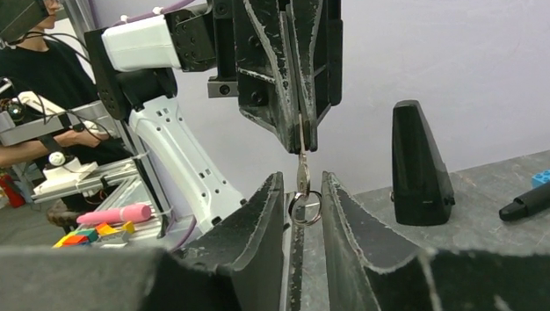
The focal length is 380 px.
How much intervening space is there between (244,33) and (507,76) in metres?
0.720

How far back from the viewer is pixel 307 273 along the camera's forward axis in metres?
0.602

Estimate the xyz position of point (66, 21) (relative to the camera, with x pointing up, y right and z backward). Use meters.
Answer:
(0.254, -0.393, -0.735)

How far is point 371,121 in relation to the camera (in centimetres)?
78.4

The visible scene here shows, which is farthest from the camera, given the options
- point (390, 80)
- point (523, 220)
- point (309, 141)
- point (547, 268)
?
point (390, 80)

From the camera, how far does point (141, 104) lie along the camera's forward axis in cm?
51.9

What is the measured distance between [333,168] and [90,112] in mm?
513

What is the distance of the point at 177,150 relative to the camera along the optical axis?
51.9cm

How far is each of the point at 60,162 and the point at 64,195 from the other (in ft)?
0.382

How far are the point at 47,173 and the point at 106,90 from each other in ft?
3.387

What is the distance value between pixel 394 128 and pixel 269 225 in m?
0.544

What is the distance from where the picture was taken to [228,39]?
22.1 centimetres

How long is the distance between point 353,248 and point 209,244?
0.030 metres

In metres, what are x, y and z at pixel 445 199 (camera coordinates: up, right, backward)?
(-0.074, 0.285, -0.614)

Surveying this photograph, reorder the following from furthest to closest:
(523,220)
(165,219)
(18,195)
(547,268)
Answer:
(18,195), (165,219), (523,220), (547,268)

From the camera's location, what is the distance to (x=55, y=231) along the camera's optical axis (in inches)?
123.27

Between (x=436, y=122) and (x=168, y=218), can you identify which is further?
(x=168, y=218)

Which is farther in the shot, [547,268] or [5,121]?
[5,121]

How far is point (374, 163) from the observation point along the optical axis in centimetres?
81.9

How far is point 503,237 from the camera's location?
53.1 centimetres

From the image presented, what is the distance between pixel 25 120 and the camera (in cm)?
79.8

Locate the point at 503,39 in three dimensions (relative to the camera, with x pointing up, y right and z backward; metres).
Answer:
(0.226, 0.448, -0.694)

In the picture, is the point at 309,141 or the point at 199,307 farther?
the point at 309,141
